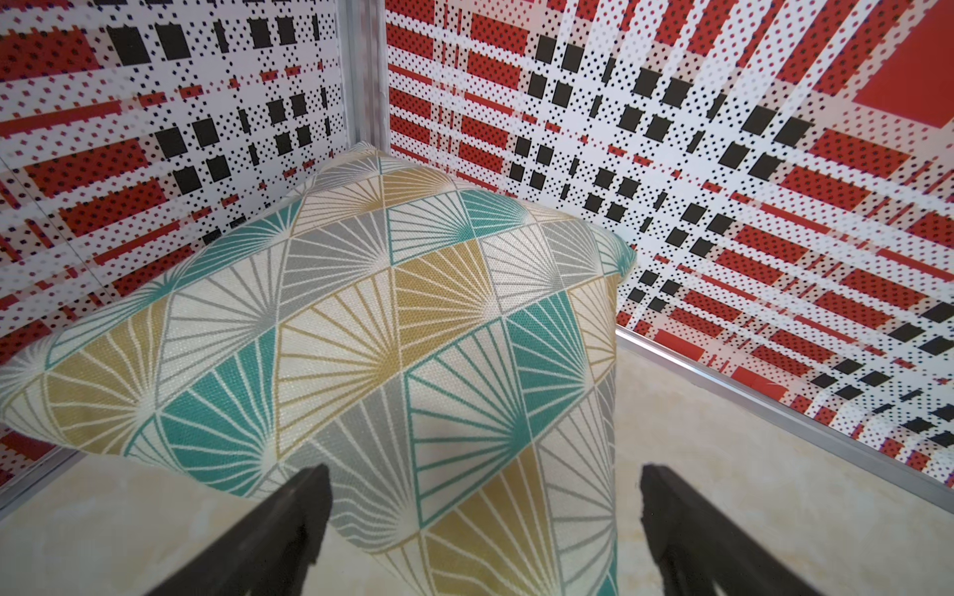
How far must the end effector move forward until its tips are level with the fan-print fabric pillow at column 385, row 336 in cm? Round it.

10

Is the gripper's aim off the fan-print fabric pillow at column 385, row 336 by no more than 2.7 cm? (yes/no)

No.

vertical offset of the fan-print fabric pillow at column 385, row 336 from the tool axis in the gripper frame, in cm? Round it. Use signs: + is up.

-2

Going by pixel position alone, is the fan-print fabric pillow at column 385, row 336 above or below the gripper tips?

Above.

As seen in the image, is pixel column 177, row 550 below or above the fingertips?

Below.

